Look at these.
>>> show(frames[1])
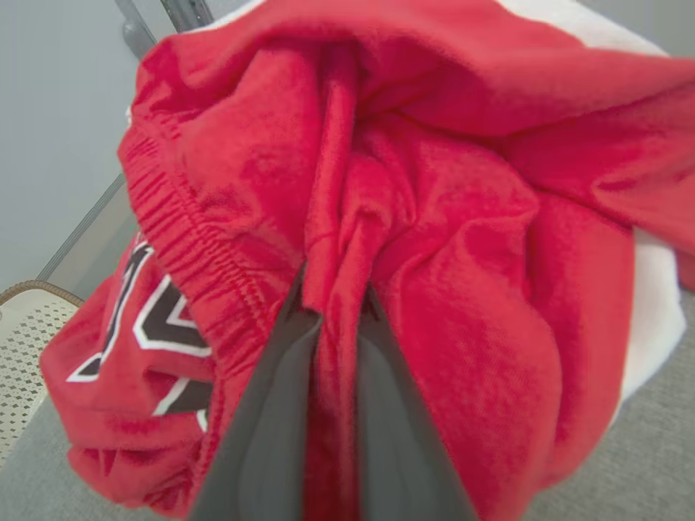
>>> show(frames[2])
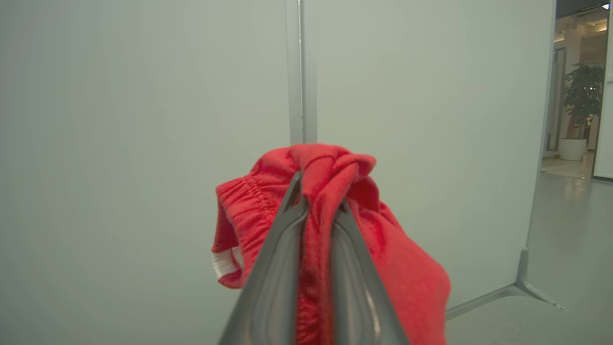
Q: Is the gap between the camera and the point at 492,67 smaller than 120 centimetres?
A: yep
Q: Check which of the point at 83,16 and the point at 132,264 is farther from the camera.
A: The point at 132,264, by depth.
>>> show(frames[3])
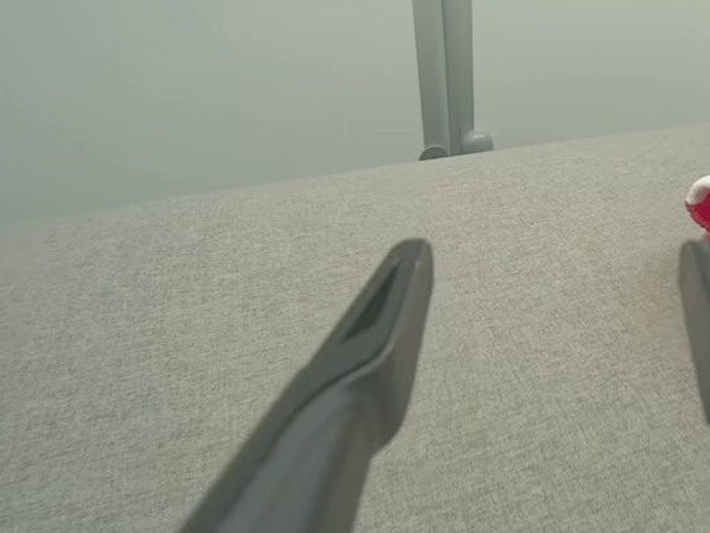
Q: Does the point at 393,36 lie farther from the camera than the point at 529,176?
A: yep
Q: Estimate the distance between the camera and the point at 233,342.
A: It's about 28.9 centimetres away.
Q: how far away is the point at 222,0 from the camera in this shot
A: Roughly 65.1 centimetres from the viewpoint.
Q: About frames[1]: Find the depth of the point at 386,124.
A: Estimated at 11.0 centimetres.
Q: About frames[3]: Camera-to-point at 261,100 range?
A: Somewhere near 70.8 centimetres.
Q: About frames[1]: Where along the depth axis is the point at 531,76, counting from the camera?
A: 9.3 centimetres from the camera.
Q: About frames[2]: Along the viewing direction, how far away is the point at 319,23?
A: Its depth is about 55.8 centimetres.
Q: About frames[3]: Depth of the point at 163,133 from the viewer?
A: Roughly 71.5 centimetres from the viewpoint.
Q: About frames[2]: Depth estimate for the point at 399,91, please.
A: Estimated at 66.0 centimetres.
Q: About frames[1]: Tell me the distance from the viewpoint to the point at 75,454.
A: Close to 12.6 centimetres.
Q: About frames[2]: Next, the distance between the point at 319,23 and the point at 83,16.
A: Approximately 47.8 centimetres.
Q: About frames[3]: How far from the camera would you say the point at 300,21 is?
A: Approximately 66.8 centimetres.
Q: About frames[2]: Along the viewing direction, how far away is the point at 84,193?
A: Around 45.1 centimetres.
